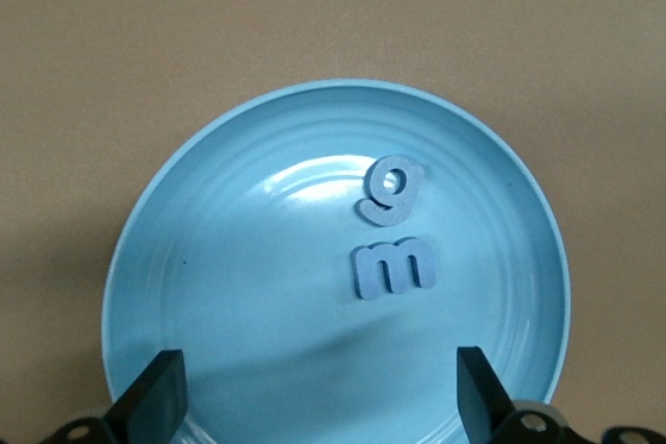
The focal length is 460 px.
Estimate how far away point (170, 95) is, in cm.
19.7
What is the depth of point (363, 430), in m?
0.21
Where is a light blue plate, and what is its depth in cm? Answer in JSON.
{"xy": [310, 375], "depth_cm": 20.5}
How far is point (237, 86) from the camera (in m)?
0.20
